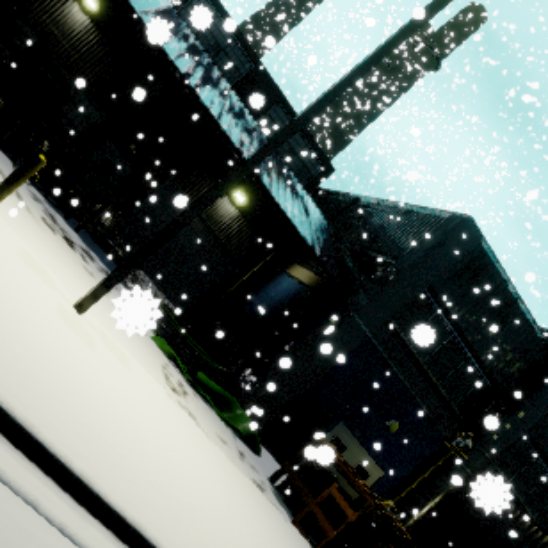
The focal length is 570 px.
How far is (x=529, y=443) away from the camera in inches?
910

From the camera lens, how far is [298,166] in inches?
1129

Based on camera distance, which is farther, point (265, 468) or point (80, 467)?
point (265, 468)

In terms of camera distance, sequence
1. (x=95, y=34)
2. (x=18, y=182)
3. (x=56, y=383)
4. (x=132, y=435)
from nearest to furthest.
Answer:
(x=56, y=383), (x=132, y=435), (x=18, y=182), (x=95, y=34)

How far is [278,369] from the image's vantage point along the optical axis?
19.3 m

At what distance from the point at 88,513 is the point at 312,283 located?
19.2m

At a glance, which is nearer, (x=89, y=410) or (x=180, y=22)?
(x=89, y=410)

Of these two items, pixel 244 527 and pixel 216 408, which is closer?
pixel 244 527

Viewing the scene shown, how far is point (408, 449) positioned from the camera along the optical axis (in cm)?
2137

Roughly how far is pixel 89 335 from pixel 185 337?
1062 centimetres

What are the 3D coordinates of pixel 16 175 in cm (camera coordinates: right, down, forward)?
(-369, -141, 776)

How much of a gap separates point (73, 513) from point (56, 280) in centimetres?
529

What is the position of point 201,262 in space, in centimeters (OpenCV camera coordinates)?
(-333, -49, 2511)

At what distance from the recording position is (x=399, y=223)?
2291cm

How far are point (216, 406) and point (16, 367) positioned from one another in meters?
11.2

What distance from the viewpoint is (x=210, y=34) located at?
85.1 feet

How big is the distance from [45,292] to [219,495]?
378cm

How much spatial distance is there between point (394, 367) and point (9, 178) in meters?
15.2

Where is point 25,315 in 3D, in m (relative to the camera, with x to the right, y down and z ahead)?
(-2.81, 0.47, 6.09)

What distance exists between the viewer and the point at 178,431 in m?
8.68

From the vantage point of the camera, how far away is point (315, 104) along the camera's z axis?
905 centimetres

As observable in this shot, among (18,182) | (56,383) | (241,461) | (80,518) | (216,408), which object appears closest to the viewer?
(80,518)

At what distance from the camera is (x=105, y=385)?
6.90m
